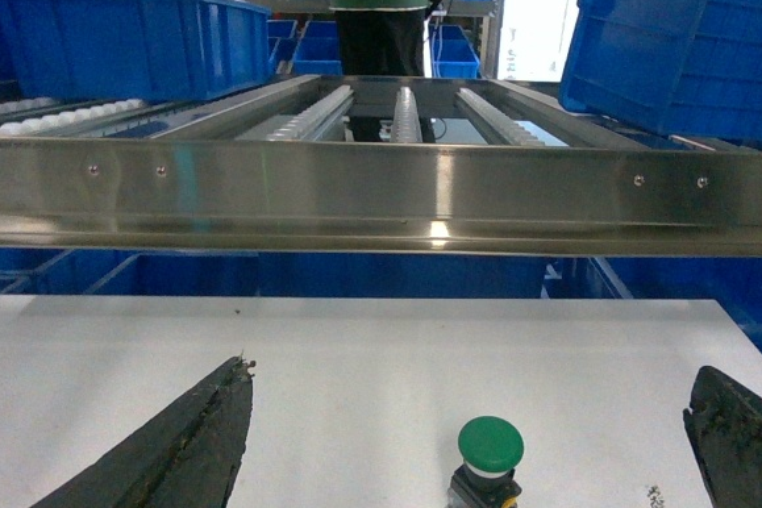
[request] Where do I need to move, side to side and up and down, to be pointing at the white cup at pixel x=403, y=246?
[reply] I can't see the white cup here.
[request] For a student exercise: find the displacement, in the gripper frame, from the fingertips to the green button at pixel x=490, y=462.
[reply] Right by 0.029 meters, down by 0.183 meters and forward by 0.126 meters.
